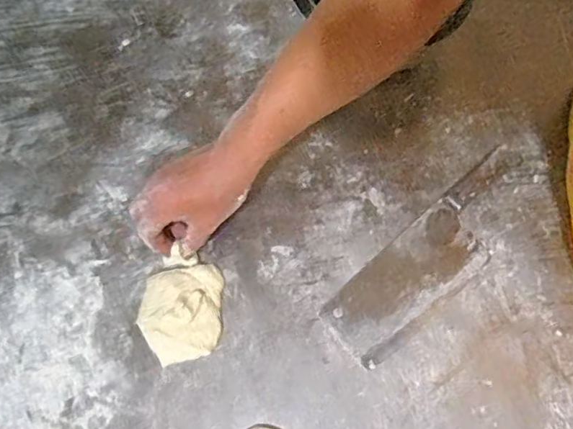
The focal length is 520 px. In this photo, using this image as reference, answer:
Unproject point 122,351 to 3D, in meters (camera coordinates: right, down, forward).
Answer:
(-0.154, 0.129, 0.498)

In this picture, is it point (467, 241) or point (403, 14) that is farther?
point (467, 241)

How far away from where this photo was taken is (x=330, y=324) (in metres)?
0.498

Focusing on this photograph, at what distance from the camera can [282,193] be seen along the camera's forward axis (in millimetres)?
557

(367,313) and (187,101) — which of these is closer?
(367,313)

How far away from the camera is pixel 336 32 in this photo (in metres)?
0.411

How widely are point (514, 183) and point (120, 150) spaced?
42.9 cm

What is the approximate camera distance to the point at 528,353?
1.579 ft

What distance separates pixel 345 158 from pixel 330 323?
0.182 meters

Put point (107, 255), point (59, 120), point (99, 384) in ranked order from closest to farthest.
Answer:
point (99, 384) → point (107, 255) → point (59, 120)

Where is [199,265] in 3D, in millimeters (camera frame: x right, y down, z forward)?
(-86, 51, 519)

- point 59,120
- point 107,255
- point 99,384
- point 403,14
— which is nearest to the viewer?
point 403,14

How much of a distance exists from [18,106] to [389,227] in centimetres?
44.0

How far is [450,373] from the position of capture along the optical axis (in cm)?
47.6

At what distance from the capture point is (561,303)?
1.634ft

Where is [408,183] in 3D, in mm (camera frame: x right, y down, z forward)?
(132, -33, 554)

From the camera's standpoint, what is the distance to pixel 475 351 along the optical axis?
1.581 ft

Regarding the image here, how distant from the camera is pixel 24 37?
649 mm

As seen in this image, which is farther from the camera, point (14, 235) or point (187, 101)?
point (187, 101)

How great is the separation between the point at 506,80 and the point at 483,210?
17.2 cm

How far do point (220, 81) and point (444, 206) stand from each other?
0.965 ft

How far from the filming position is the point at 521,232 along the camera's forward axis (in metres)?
0.524

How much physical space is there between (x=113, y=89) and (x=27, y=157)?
12.0cm
